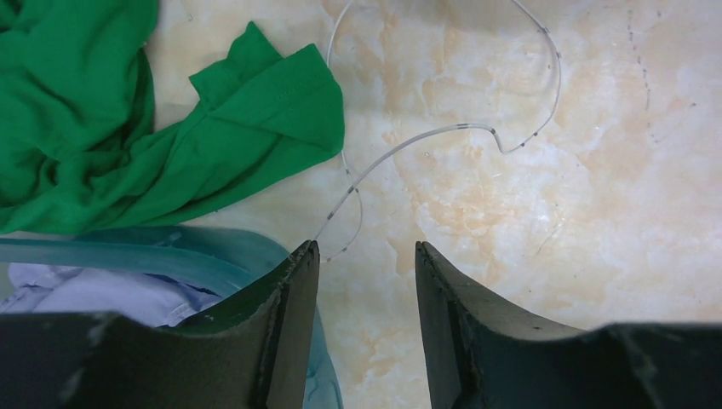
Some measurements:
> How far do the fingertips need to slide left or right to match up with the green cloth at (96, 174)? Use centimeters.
Taken left-right from the claw, the green cloth at (96, 174) is located 16.0 cm left.
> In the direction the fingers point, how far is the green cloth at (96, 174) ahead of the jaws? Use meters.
The gripper's remaining advance to be level with the green cloth at (96, 174) is 0.071 m.
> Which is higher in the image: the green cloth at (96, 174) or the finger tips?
The green cloth at (96, 174) is higher in the image.
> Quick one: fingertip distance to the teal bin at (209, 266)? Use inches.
The teal bin at (209, 266) sits 3.7 in from the gripper's fingertips.
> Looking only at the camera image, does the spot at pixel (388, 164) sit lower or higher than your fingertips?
The spot at pixel (388, 164) is higher in the camera image.
